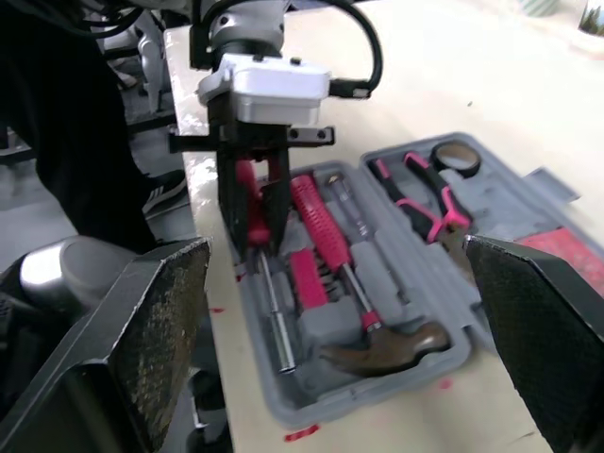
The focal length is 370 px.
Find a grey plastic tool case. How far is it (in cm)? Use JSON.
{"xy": [413, 285], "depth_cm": 24.1}
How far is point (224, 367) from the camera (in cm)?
22.5
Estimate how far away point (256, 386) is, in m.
0.215
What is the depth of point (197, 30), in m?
0.230
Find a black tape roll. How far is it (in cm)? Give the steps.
Pixel: (458, 156)
Endpoints: (432, 151), (481, 165)
Span in pixels = sqrt((481 - 432)**2 + (165 - 151)**2) = 51 px
Physical span ~ 4.3 cm
Depth = focal length * physical span / span in pixels = 370 * 4.3 / 51 = 31.2 cm
